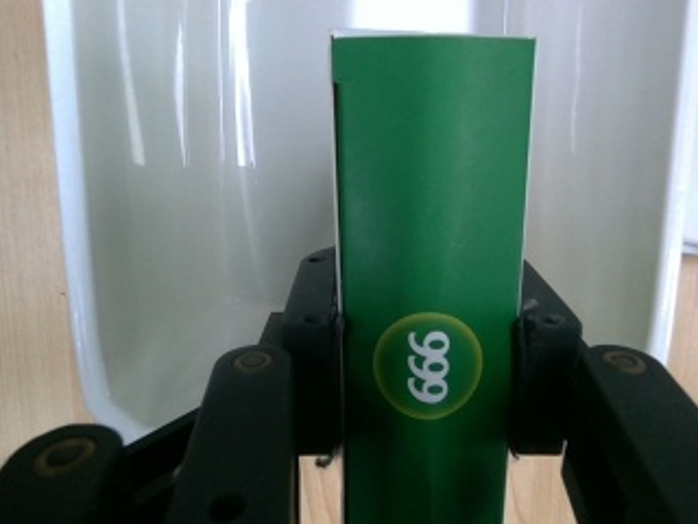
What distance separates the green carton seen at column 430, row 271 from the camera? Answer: Somewhere near 8 centimeters.
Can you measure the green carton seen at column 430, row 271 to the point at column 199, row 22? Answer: I get 22 centimeters.
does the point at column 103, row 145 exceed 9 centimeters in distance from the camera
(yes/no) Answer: yes
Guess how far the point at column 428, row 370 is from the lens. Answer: It's 8 centimeters away.
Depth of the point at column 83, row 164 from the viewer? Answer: Close to 13 centimeters.
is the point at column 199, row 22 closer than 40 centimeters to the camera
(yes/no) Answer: yes
